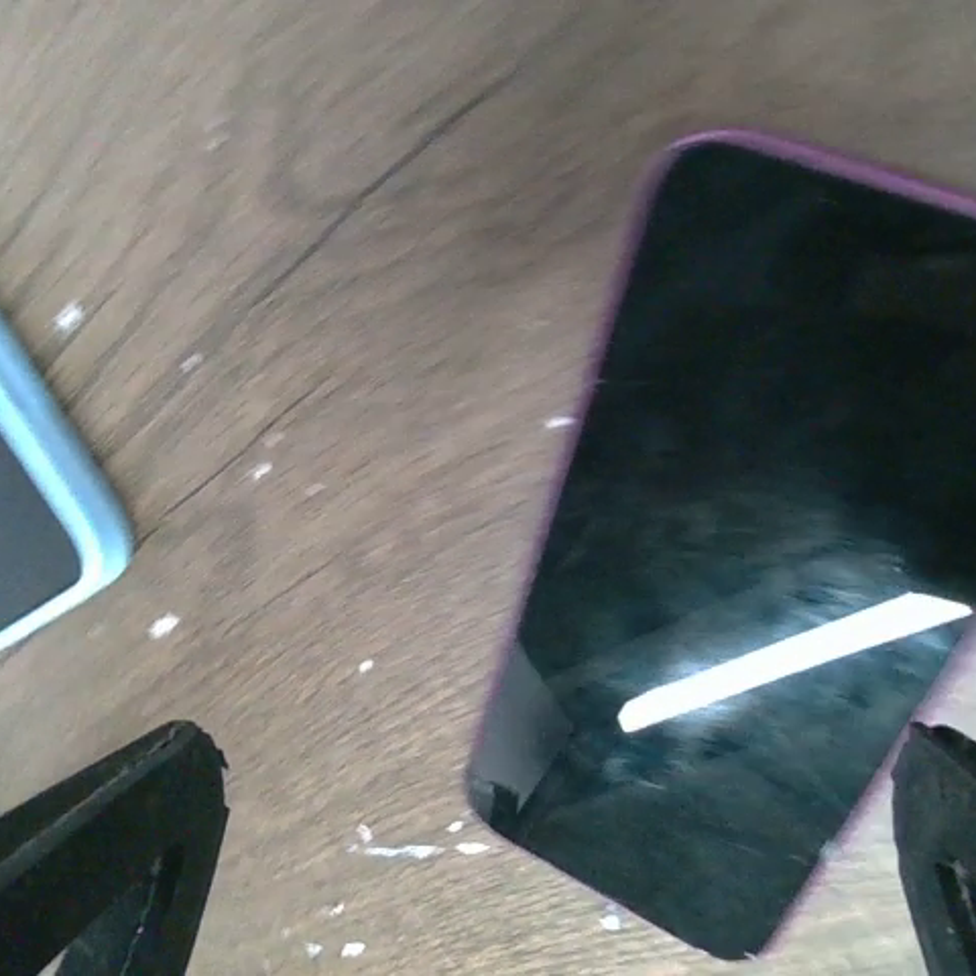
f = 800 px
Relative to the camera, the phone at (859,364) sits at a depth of 4.7 in.
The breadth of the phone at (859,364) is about 2.8 in.
